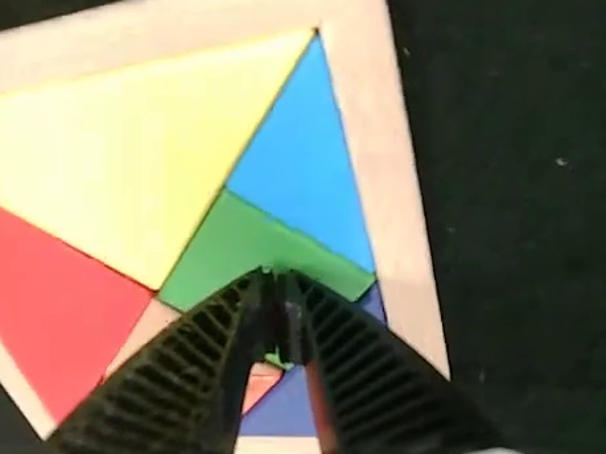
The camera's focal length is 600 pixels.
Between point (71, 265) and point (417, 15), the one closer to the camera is point (417, 15).
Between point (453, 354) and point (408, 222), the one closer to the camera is point (408, 222).
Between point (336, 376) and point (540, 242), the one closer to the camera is point (336, 376).
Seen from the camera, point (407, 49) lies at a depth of 11 centimeters.
